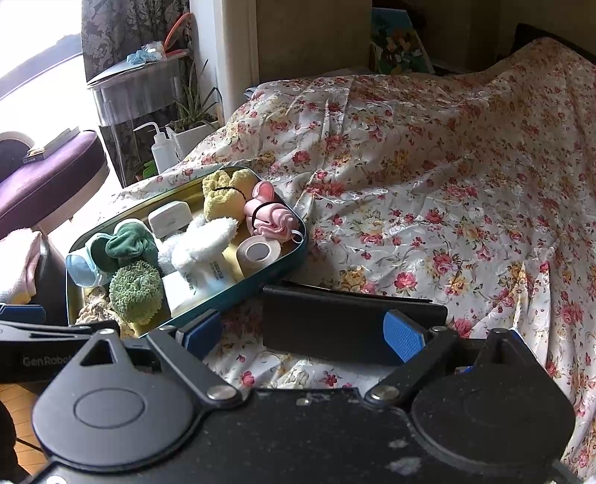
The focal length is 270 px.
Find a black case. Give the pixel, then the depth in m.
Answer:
(328, 317), 0.236 m

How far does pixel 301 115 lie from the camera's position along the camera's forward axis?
1.294 ft

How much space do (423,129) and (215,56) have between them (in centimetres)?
49.3

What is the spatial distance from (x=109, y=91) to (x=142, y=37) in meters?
0.340

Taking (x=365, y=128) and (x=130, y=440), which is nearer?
(x=130, y=440)

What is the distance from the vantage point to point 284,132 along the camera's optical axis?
1.334 ft

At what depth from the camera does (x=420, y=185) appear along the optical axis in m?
0.376

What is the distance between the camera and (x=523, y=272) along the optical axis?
273mm

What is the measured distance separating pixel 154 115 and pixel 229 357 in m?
0.918

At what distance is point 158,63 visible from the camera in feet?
1.842

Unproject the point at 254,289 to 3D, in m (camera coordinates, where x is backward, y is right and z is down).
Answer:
(-0.276, -0.051, 0.044)

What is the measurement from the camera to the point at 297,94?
42.0 centimetres

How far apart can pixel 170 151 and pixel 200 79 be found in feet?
0.913

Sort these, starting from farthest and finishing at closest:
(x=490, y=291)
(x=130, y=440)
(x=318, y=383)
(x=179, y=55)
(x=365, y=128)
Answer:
(x=179, y=55)
(x=365, y=128)
(x=490, y=291)
(x=318, y=383)
(x=130, y=440)

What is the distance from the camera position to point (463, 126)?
1.402 ft

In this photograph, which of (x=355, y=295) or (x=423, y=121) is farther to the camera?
(x=423, y=121)

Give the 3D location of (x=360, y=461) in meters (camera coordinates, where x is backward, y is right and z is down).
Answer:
(-0.038, 0.010, 0.038)

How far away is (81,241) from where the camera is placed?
0.979ft
